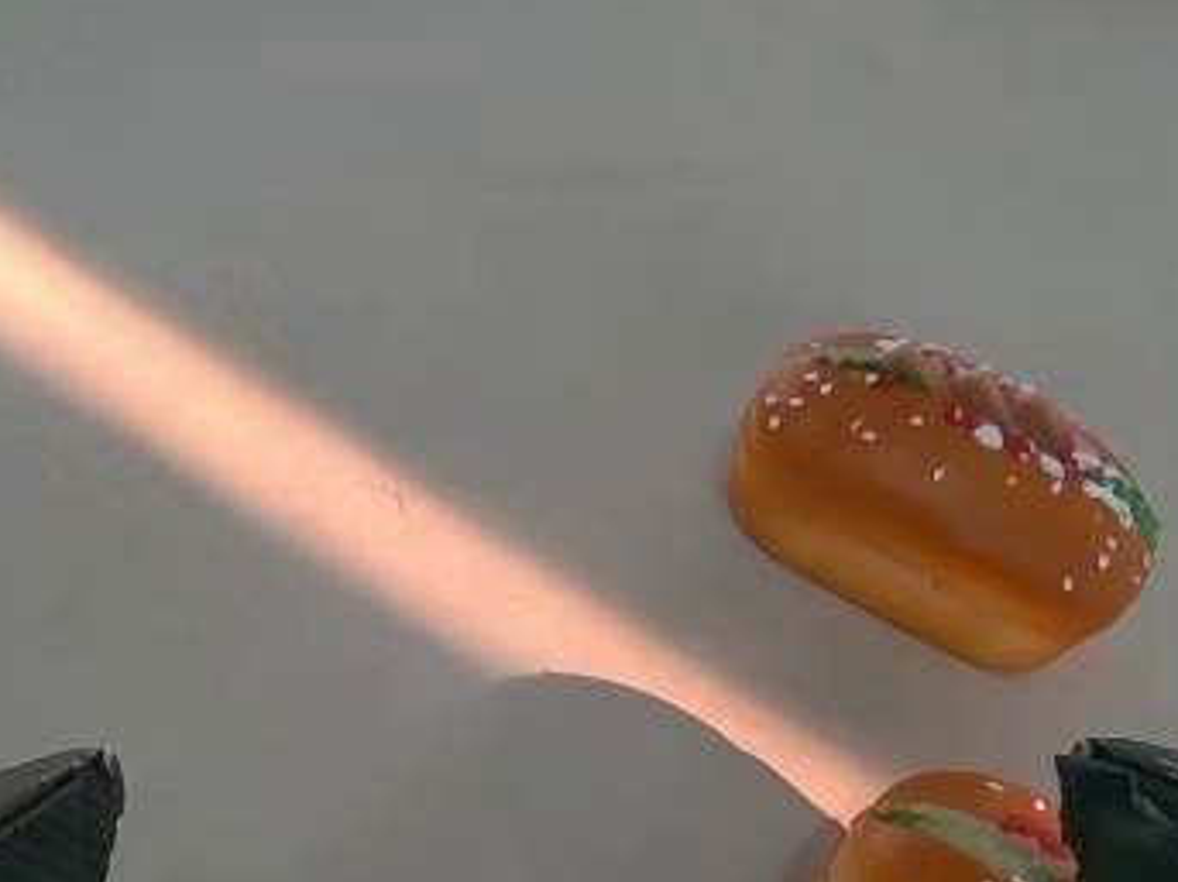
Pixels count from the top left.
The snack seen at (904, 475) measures 4.8 cm across.
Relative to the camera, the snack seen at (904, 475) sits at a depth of 23.9 cm.
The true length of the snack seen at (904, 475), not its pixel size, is 7.6 cm.
